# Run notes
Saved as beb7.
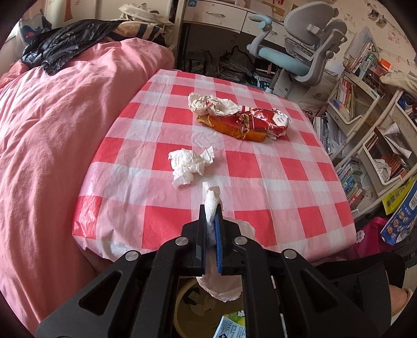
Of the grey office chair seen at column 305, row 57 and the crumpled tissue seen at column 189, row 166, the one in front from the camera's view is the crumpled tissue.
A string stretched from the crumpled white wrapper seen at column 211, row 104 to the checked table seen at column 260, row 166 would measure 0.158 meters.
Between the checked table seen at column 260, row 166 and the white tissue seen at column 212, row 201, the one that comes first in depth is the white tissue.
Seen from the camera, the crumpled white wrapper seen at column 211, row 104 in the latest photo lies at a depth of 0.308 meters.
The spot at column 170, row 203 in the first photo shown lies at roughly 0.190 meters from the camera.
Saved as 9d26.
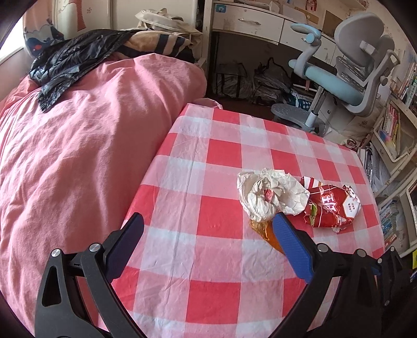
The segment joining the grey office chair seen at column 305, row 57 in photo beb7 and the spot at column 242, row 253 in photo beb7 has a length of 0.921 meters.
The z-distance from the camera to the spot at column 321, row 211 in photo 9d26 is 0.170 meters.
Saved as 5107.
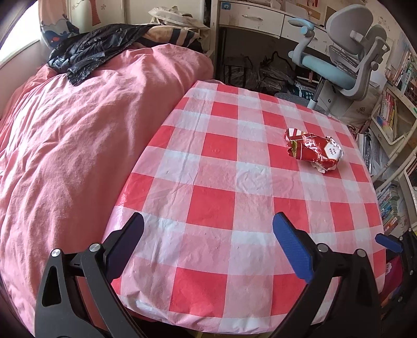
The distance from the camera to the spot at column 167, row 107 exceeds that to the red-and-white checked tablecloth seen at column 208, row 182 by 0.096 meters.
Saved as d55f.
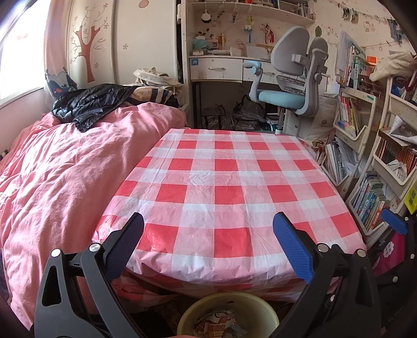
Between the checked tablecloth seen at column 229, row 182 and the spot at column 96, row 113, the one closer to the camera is the checked tablecloth seen at column 229, row 182.
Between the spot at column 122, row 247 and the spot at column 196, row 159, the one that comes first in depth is the spot at column 122, row 247.
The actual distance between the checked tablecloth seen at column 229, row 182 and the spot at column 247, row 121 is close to 1.332 meters.
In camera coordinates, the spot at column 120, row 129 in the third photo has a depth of 0.235 meters.
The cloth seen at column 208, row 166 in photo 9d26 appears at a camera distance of 0.240 meters.
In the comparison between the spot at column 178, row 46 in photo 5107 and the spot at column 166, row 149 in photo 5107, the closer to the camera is the spot at column 166, row 149 in photo 5107.
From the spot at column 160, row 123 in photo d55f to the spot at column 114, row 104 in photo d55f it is 0.296 meters.
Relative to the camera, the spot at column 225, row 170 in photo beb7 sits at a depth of 0.242 meters.
